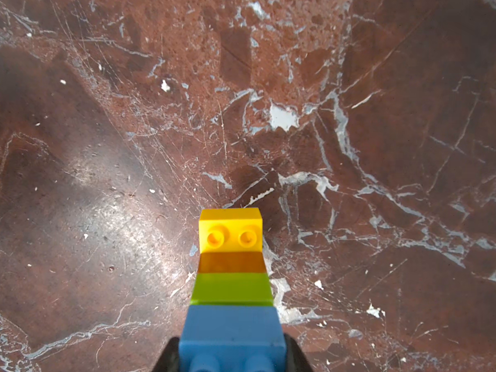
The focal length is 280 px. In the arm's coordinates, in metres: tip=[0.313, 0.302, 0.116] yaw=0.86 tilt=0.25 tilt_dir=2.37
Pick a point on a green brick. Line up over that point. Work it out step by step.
Green brick: at (220, 289)
Where the gripper would land: (231, 348)
Gap right in the image ~ -0.004 m
Gap up in the image ~ 0.009 m
Image right, in the arm's axes = (cos(yaw), sin(yaw)) = (cos(0.86), sin(0.86)) = (0.652, 0.758)
Image up, in the arm's axes = (-sin(yaw), cos(yaw)) = (-0.758, 0.652)
Move = gap right * image right + gap up * image up = -0.004 * (0.652, 0.758) + 0.009 * (-0.758, 0.652) = (-0.009, 0.003) m
Goal = tip + move = (0.313, 0.302) + (-0.009, 0.003) = (0.304, 0.305) m
Length of the move = sqrt((-0.009)**2 + 0.003**2) = 0.009 m
Lined up before moving (within 0.02 m)? 0.009 < 0.02, so yes
